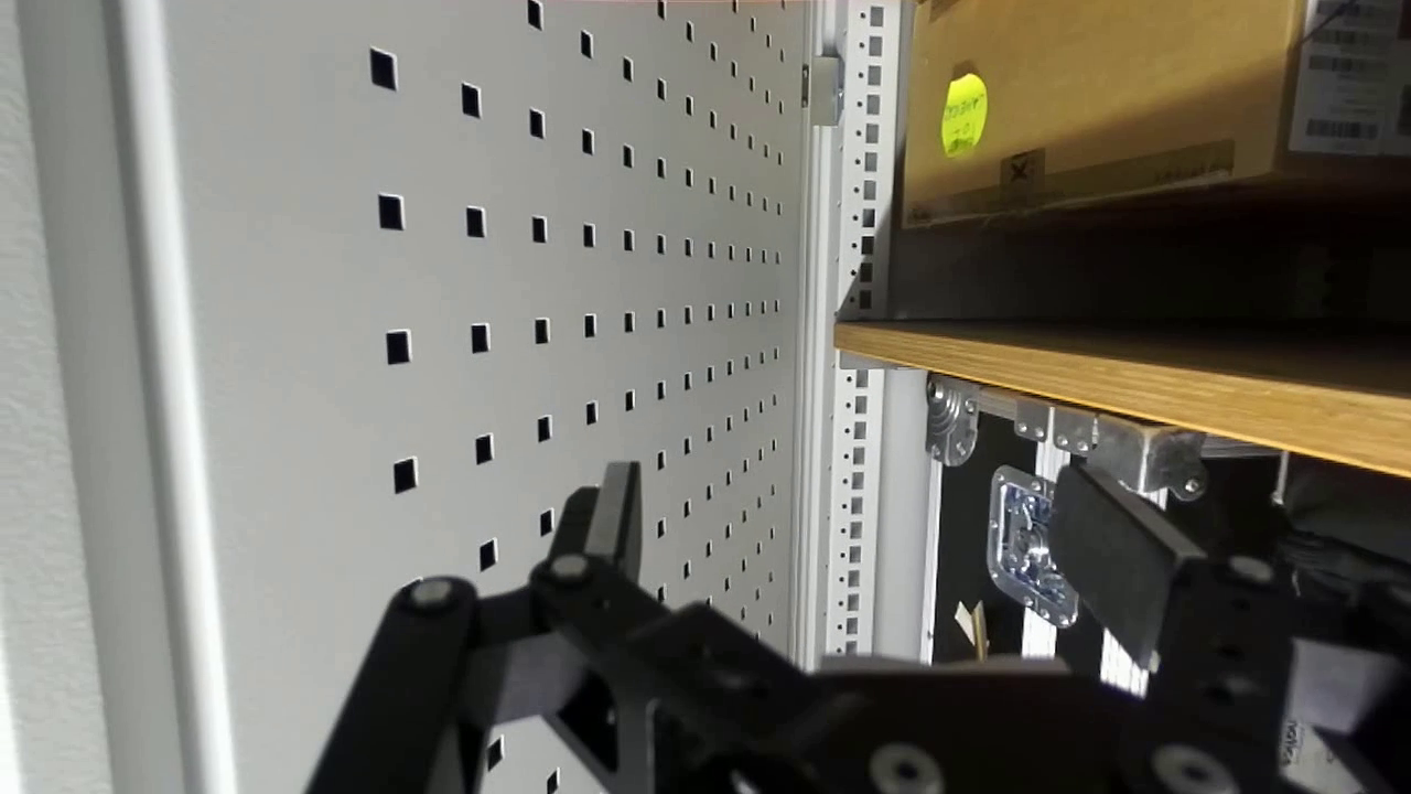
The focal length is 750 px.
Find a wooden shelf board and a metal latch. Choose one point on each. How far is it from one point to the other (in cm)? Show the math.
Wooden shelf board: pixel (1103, 363), depth ~ 35.9 cm
Metal latch: pixel (1024, 540), depth ~ 58.1 cm
Gap across the image ~ 14.0 cm
Depth gap = 58.1 - 35.9 = 22.2 cm
Straight-line distance = sqrt(gap across the image**2 + depth gap**2) = sqrt(14.0**2 + 22.2**2) = 26.2 cm
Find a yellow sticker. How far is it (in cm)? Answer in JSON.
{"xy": [965, 117], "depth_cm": 59.0}
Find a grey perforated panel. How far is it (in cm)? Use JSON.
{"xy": [551, 277], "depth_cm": 29.2}
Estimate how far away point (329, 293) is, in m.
0.191
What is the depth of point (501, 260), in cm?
26.0
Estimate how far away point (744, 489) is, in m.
0.558
